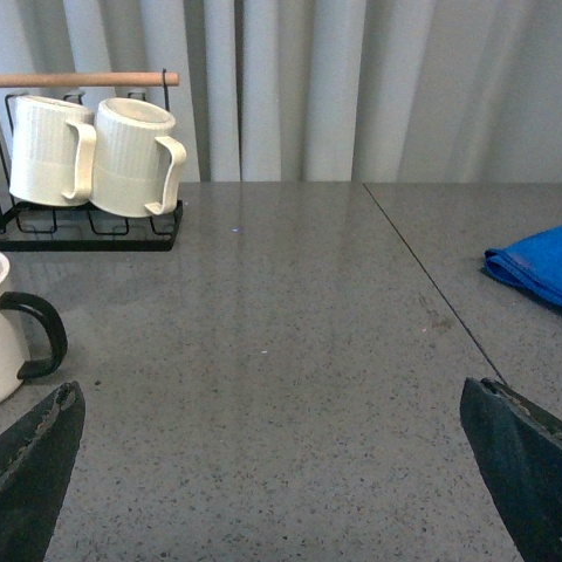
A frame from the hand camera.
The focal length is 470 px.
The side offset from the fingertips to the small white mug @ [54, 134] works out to 17 cm left.
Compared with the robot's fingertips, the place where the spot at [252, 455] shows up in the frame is lower.
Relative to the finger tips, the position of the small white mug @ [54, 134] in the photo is higher.
